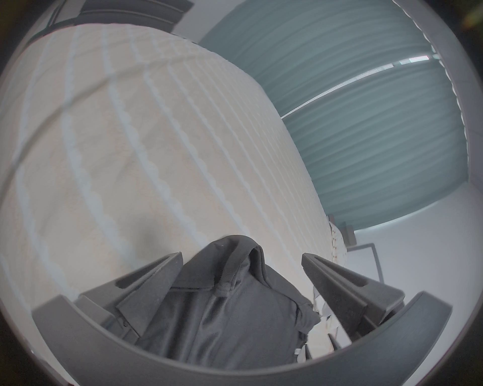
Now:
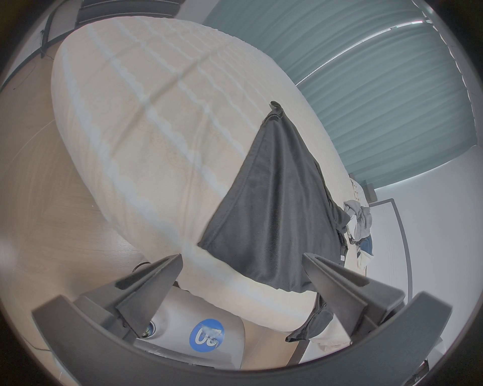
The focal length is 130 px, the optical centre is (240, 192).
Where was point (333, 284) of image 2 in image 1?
on the gripper
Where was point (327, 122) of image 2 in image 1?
[311, 160]
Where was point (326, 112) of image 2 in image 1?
[311, 149]
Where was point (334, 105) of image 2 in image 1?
[320, 142]
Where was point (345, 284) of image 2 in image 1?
on the gripper
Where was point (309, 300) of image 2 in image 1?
out of view
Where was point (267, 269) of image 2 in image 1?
out of view
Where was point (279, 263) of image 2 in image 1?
out of view
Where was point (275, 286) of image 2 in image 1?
out of view
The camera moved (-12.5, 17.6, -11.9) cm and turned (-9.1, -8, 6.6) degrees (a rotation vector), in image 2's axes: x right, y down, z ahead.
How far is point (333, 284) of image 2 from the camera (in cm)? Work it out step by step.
Match in image 1: it moves with the camera, so can't triangulate
Depth by eye: about 5.1 cm
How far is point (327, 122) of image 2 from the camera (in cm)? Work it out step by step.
Match in image 1: (311, 160)
Lens distortion: too large to triangulate
Depth by eye: about 121.8 cm
